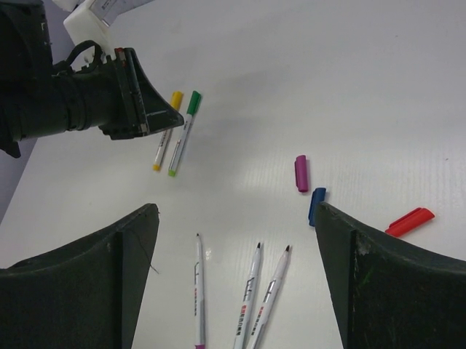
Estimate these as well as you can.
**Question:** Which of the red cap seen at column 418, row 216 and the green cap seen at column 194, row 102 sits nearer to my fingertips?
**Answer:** the red cap

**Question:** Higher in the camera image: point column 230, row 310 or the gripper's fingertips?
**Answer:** the gripper's fingertips

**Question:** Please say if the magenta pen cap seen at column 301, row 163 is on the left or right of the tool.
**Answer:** right

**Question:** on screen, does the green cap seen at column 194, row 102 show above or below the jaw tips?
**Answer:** above

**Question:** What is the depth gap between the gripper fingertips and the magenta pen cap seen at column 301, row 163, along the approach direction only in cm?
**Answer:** 13.4 centimetres

